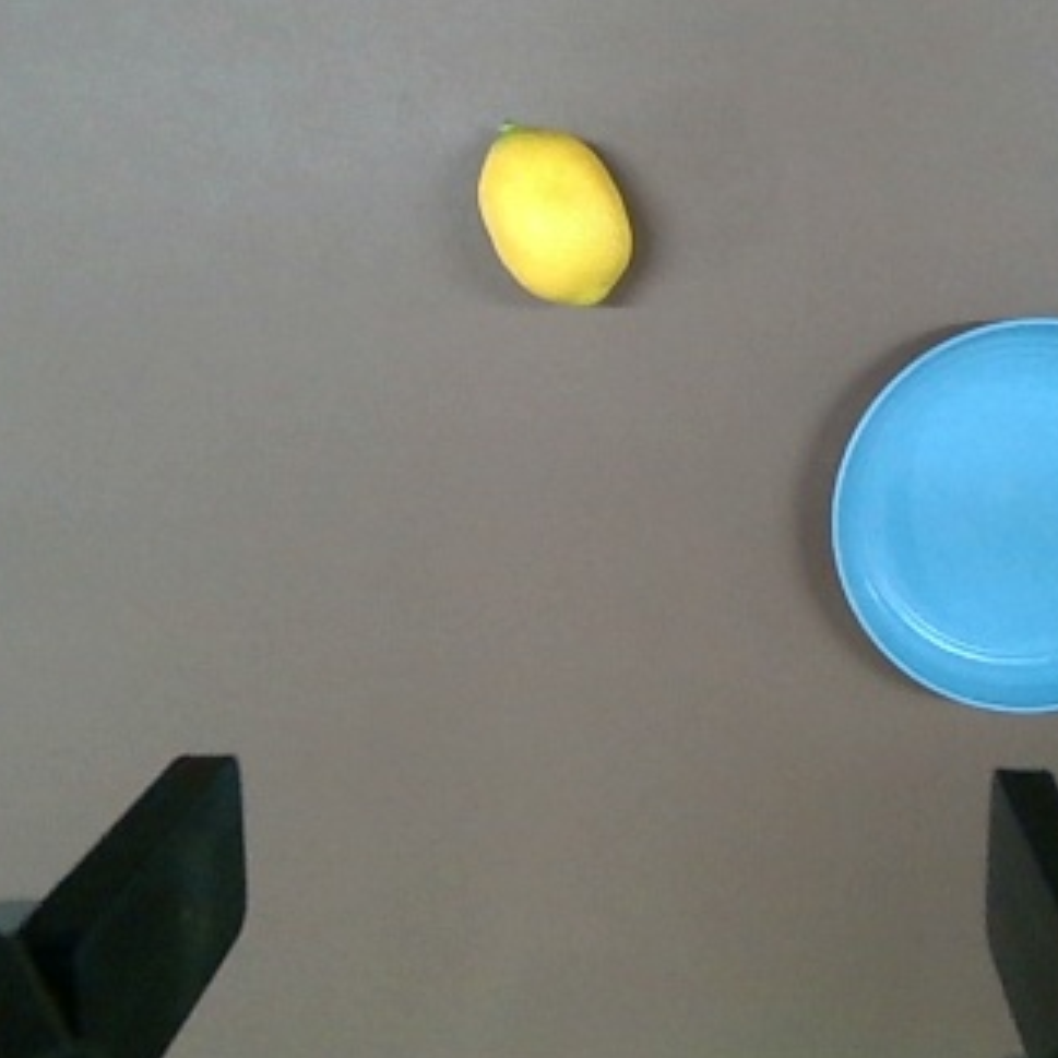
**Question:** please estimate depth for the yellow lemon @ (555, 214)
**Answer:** 55.8 centimeters

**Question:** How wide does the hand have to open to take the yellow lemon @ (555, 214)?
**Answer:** 6.4 centimeters

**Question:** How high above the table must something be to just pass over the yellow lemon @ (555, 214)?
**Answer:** 7.0 centimeters

